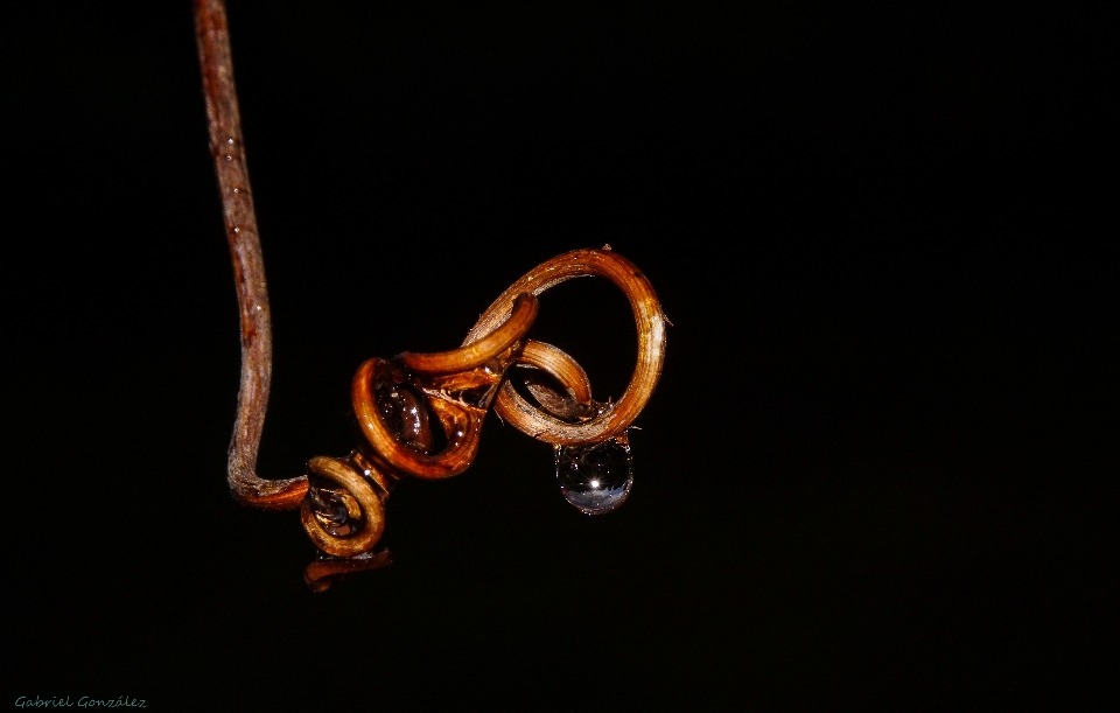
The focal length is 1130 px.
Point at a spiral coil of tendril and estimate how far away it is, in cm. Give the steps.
Position in the image: (464, 409)
Endpoints: (303, 521), (650, 286)
Size in pixels = √((650 − 303)² + (521 − 286)²) = 419 px
True size ≈ 1.4 cm
Distance from the camera = focal length × true size ÷ size in pixels = 1130 × 1.4 ÷ 419 = 3.8 cm
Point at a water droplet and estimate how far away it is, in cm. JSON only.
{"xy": [595, 475], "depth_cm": 4.2}
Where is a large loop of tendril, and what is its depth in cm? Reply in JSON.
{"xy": [566, 363], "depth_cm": 4.2}
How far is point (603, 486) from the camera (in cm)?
4.2
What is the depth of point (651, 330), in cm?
3.9
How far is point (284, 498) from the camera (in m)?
0.040
